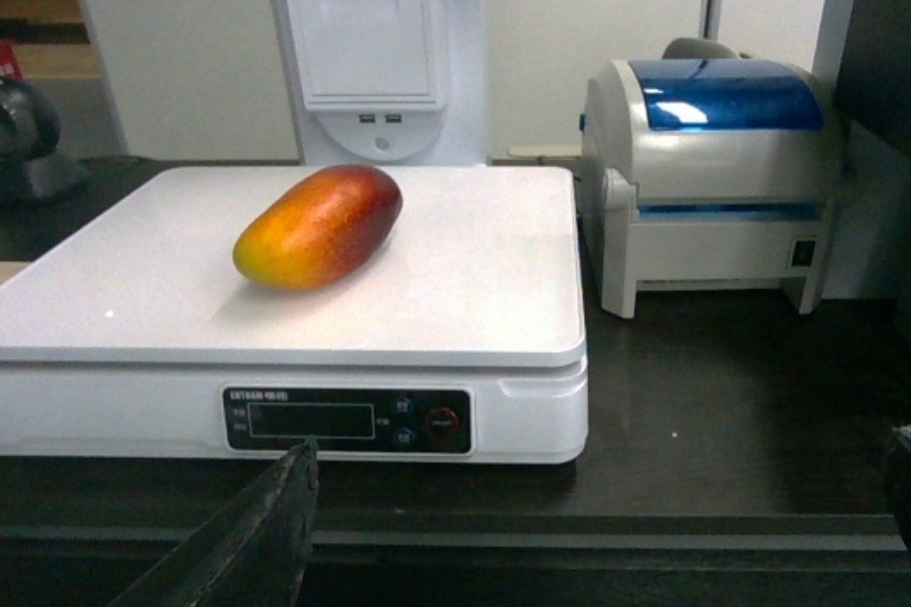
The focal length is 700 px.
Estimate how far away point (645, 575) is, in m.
0.397
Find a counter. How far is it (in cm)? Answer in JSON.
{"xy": [741, 411], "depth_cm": 45.4}
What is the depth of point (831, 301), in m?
0.561
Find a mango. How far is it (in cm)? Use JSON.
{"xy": [317, 227], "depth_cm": 38.9}
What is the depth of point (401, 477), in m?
0.402
